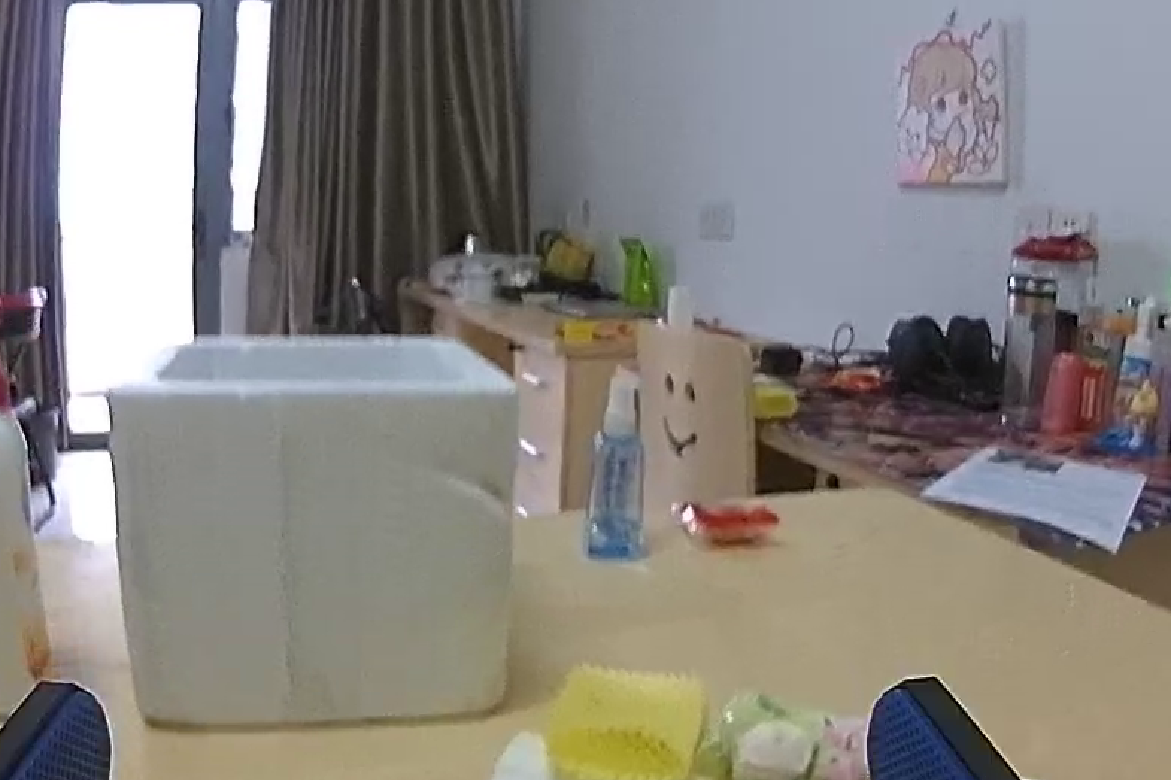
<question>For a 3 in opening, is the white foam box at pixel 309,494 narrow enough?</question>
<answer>No.</answer>
